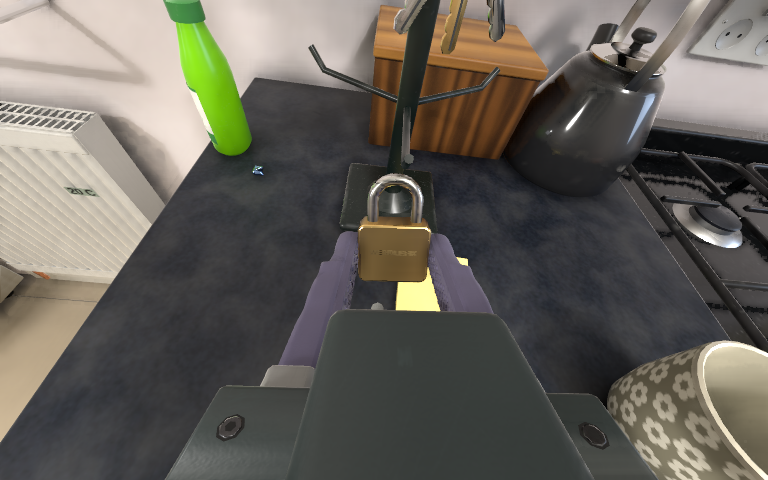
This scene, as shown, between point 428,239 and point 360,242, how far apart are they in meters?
0.037

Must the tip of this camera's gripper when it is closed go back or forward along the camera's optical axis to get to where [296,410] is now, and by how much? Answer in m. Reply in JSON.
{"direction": "back", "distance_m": 0.114}

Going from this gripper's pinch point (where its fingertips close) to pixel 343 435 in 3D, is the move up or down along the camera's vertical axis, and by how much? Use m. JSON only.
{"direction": "down", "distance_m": 0.018}

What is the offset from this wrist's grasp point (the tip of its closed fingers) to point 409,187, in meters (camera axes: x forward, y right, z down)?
(-0.023, 0.008, -0.030)

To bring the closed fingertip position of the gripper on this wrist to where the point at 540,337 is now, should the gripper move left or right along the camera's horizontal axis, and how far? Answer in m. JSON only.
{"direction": "right", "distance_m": 0.142}

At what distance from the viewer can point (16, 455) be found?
0.581 ft

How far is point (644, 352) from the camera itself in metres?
0.266

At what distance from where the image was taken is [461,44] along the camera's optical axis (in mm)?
339

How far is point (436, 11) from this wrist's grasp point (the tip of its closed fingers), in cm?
16.3

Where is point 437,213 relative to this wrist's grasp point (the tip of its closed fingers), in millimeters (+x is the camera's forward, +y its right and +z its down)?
(176, 60, -36)

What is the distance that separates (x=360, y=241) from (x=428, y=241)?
0.037 meters

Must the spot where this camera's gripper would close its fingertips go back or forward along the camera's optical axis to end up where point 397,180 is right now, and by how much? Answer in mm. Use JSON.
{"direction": "back", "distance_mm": 25}

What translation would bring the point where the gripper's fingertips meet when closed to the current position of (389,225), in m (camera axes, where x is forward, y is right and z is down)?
(-0.019, -0.002, -0.011)

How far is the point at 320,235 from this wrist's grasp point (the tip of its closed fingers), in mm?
155

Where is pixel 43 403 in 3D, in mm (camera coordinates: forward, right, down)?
(194, -235, 113)

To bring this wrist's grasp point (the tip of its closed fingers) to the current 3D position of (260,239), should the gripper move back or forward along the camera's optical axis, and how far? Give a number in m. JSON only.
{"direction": "forward", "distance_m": 0.124}

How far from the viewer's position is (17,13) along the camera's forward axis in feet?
1.258

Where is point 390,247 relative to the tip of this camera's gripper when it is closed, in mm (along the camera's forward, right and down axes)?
(-14, -2, 1)

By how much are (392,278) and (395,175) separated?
5.9 centimetres

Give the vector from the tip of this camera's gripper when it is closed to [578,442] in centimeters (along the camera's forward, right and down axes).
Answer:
(-11.8, 3.0, 3.4)
